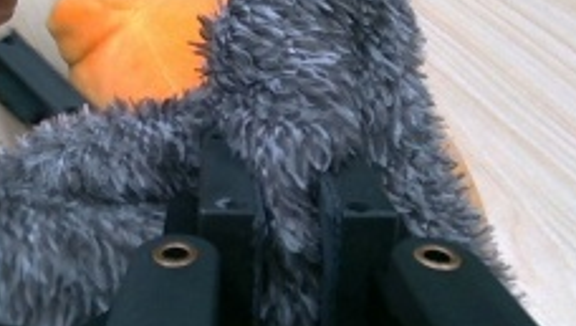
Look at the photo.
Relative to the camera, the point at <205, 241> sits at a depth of 74 mm.
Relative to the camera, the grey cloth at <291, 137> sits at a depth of 86 mm.
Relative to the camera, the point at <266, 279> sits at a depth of 84 mm.
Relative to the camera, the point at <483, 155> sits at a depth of 267 mm.
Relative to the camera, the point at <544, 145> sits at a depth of 274 mm.
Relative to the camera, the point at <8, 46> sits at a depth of 137 mm.
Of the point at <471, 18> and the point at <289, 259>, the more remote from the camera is the point at <471, 18>.
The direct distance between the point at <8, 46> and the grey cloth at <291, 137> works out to 95 mm.
